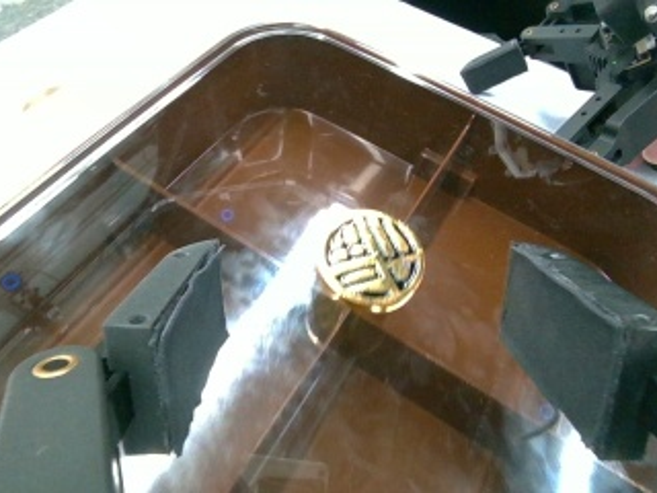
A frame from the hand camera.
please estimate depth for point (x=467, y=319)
I'd say 0.224 m.

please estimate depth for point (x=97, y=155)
I'd say 0.182 m.

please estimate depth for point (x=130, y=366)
I'd say 0.070 m.

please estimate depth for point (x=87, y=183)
I'd say 0.183 m.

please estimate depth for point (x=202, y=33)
I'd say 0.343 m.

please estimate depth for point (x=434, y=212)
I'd say 0.253 m.

